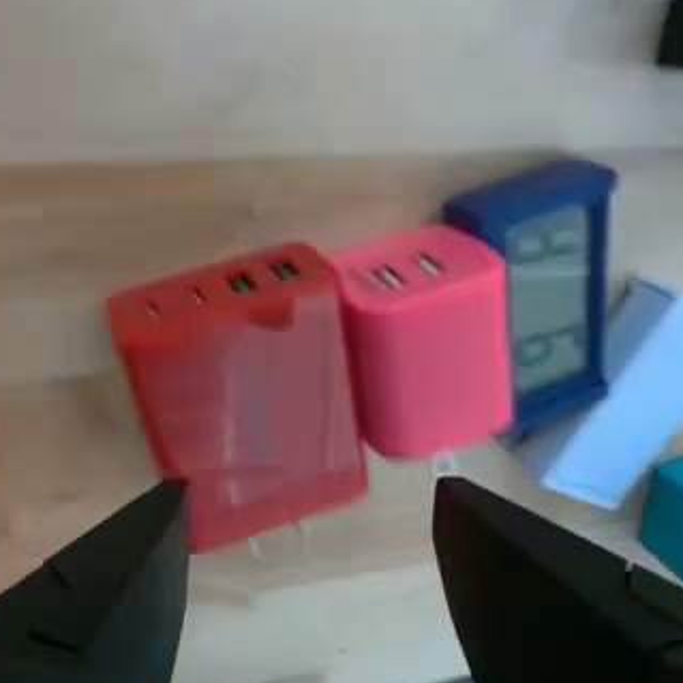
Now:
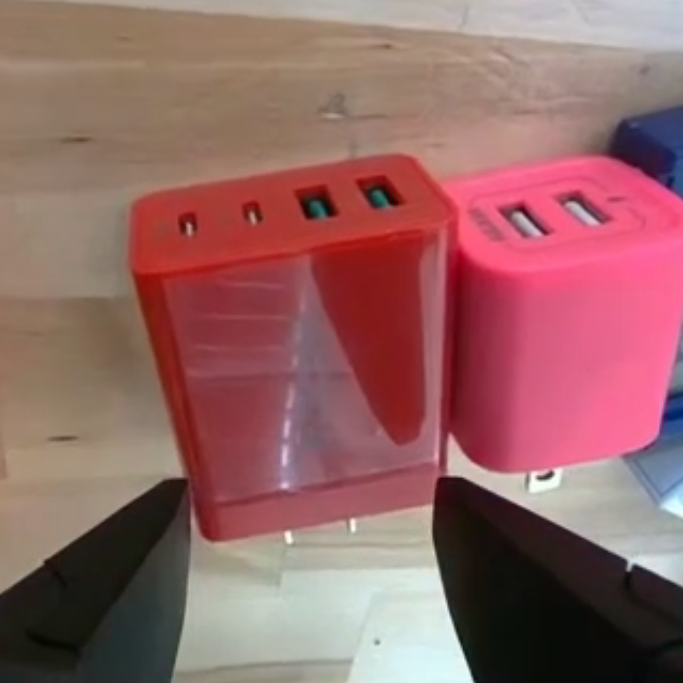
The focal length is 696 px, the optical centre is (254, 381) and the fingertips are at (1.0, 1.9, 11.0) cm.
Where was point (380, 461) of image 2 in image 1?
[317, 469]
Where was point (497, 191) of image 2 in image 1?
[367, 258]
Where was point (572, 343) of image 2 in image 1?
[435, 356]
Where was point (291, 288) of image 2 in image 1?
[232, 345]
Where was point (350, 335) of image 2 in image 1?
[278, 374]
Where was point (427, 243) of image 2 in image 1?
[323, 300]
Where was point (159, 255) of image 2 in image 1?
[134, 332]
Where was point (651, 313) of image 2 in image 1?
[485, 328]
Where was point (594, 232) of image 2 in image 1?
[437, 278]
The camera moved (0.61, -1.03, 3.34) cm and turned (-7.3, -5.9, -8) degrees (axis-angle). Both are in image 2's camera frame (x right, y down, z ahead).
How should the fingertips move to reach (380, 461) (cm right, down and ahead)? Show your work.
Match in image 1: (317, 469)
Lens distortion: small
Without the rotation = (317, 469) rotated by (7.3, 5.9, 8) degrees = (382, 394)
Disparity in y = 394 - 461 = -67 px
Pixels from centre = 394 - 381 = 13 px
Depth = (focal length * move down - pixels from centre * move ahead) / disparity = (696 * (-1.03) - 13 * 3.34) / (-67) = (-716.88 - 43.42) / (-67) = -760.3 / (-67) = 11.3 cm
Right of the camera = (x - centre x) * depth / focal length = (380 - 254) * 11.3 / 696 = 2.0 cm
Down from the camera = (y - centre y) * depth / focal length = (461 - 381) * 11.3 / 696 = 1.3 cm
Offset = (right, down, depth) - fingertips = (2.0, 1.3, 11.3) - (1.0, 1.9, 11.0) = (1.0, -0.6, 0.3) cm
Between the fingers? maybe
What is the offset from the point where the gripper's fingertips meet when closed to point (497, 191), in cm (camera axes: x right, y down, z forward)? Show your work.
Match in image 1: (367, 258)
Lens distortion: small, but the shift is too small to rely on once the turn is undone
Depth ≈ 10.5 cm
Right of the camera = (x - centre x) * depth / focal length = (497 - 254) * 10.5 / 696 = 3.7 cm
Down from the camera = (y - centre y) * depth / focal length = (191 - 381) * 10.5 / 696 = -2.9 cm
Offset = (right, down, depth) - fingertips = (3.7, -2.9, 10.5) - (1.0, 1.9, 11.0) = (2.7, -4.8, -0.5) cm
Between the fingers? no
